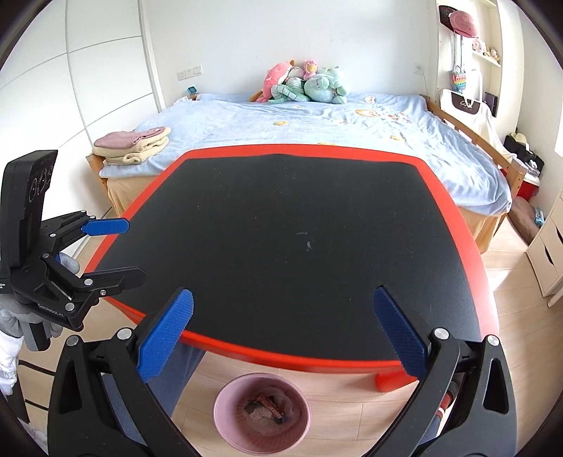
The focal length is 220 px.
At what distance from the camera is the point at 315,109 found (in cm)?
107.3

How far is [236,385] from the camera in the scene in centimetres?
39.3

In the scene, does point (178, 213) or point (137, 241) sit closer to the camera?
point (137, 241)

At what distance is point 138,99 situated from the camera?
4.391ft

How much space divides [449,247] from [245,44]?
1787 millimetres

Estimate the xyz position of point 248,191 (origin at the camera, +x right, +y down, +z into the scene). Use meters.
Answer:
(-0.064, -0.073, 0.423)

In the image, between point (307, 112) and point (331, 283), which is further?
point (307, 112)

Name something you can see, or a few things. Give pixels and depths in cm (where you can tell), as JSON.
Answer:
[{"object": "bed", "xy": [317, 120], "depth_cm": 93.3}, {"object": "pink bin", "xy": [225, 422]}]

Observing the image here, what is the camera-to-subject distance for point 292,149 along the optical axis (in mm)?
550

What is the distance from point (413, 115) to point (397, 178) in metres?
1.031

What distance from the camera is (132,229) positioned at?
375 millimetres

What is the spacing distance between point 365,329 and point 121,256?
41.3 cm

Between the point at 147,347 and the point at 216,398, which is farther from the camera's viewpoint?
the point at 216,398

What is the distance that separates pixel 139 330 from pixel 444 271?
1.135ft

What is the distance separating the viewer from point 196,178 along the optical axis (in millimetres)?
485

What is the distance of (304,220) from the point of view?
34.9 cm

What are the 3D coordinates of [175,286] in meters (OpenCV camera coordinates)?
(-0.150, 0.083, 0.274)

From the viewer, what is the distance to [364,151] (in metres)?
0.520
